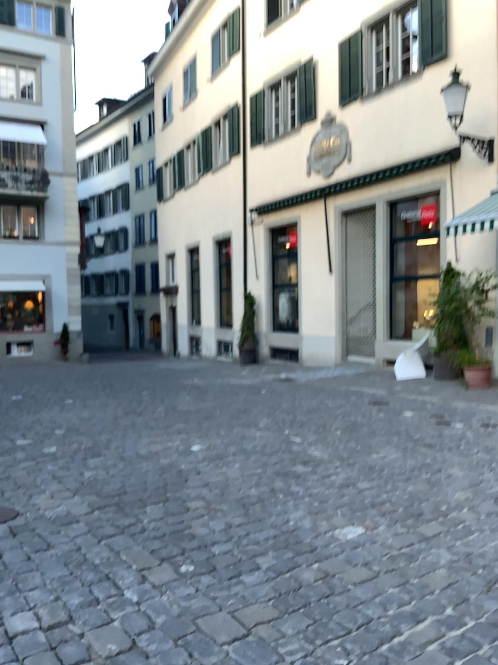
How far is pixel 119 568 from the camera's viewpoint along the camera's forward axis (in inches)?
108

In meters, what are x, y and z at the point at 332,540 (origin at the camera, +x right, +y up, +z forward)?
(0.46, -1.18, 3.08)

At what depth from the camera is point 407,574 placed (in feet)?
8.88

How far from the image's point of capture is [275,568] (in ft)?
9.00

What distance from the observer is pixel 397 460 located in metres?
4.60

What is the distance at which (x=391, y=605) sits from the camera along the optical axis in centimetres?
243

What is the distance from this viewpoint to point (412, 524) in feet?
10.8

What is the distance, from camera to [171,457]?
15.5 ft

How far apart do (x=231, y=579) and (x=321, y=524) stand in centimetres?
83

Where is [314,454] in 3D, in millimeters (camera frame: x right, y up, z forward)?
(564, -1105, 4777)

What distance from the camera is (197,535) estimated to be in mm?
3143

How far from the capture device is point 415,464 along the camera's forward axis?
4.46 m

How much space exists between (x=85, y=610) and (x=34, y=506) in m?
1.40

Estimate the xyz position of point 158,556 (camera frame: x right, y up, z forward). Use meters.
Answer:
(-0.46, -1.19, 2.88)
